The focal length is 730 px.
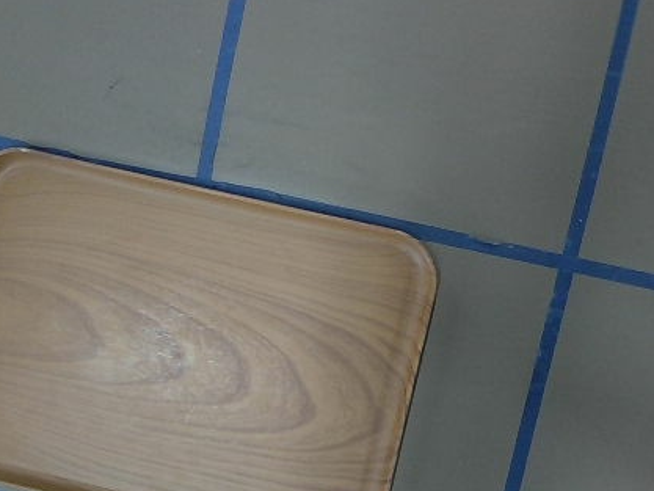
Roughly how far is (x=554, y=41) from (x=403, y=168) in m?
0.12

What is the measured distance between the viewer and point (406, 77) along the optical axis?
0.48 metres

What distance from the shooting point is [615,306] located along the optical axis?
48.1 cm

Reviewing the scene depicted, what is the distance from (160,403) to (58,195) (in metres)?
0.16

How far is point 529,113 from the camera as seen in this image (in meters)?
0.48

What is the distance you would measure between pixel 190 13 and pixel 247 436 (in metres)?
0.28

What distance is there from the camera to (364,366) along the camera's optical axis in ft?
1.58

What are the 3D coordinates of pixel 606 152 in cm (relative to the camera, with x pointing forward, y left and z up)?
(48.0, -17.9, 5.9)

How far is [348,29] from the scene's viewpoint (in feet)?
1.57

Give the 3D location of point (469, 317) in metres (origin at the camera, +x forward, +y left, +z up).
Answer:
(0.482, -0.094, -0.048)

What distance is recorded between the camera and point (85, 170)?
0.48 metres

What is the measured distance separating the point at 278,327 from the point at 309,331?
0.83 inches

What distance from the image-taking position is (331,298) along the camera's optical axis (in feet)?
1.58

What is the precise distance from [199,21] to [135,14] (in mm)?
43

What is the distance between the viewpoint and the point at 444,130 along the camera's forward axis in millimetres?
480

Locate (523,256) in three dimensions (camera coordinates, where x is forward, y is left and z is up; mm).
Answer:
(481, -128, -7)

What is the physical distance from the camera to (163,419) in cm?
48.4

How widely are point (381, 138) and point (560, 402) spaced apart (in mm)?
210
